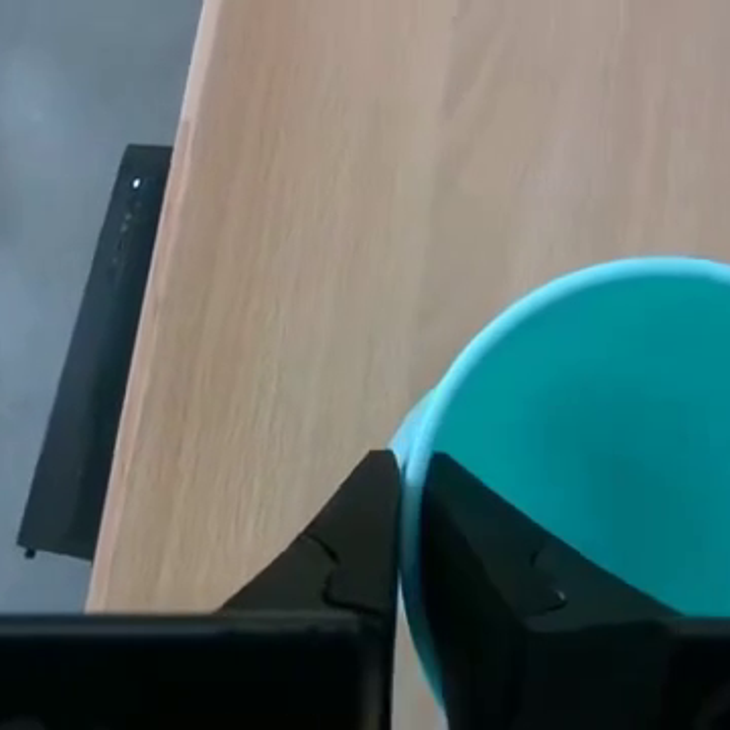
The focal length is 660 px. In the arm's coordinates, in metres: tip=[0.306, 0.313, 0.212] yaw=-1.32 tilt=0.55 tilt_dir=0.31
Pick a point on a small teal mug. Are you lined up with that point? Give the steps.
Small teal mug: at (670, 404)
Where the gripper would land: (405, 494)
Offset right in the picture: about 0.049 m
Offset up in the picture: about 0.015 m
Picture right, in the arm's axes = (cos(yaw), sin(yaw)) = (cos(-1.32), sin(-1.32)) = (0.248, -0.969)
Picture up, in the arm's axes = (-sin(yaw), cos(yaw)) = (0.969, 0.248)
Move = offset right * picture right + offset up * picture up = 0.049 * (0.248, -0.969) + 0.015 * (0.969, 0.248) = (0.027, -0.044) m
Goal = tip + move = (0.306, 0.313) + (0.027, -0.044) = (0.333, 0.269) m
Length of the move = sqrt(0.027^2 + (-0.044)^2) = 0.052 m
Lined up (within 0.02 m)? 0.052 >= 0.02, so no
